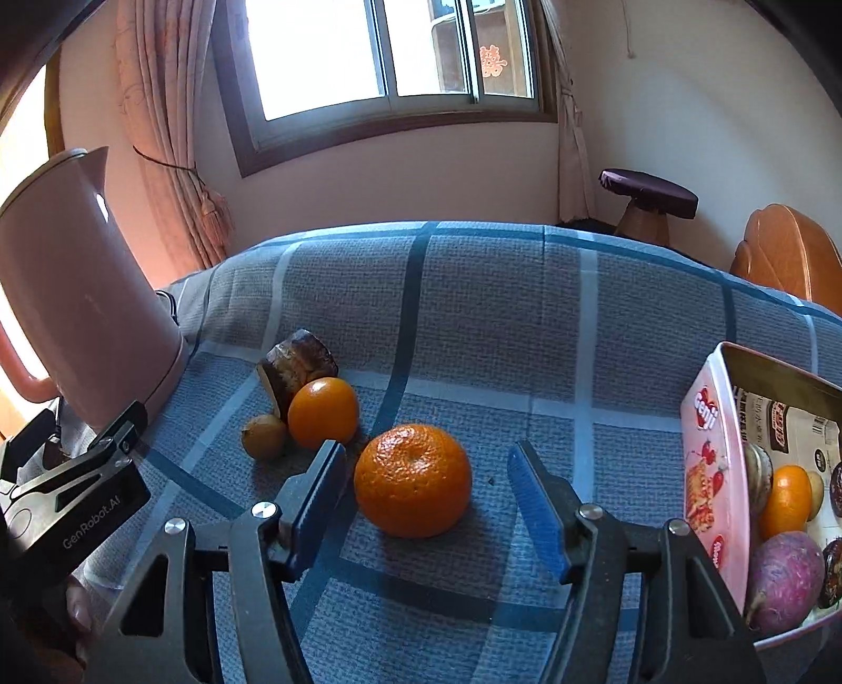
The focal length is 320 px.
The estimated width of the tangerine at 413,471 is 4.4 cm.
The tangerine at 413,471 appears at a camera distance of 11.1 cm.
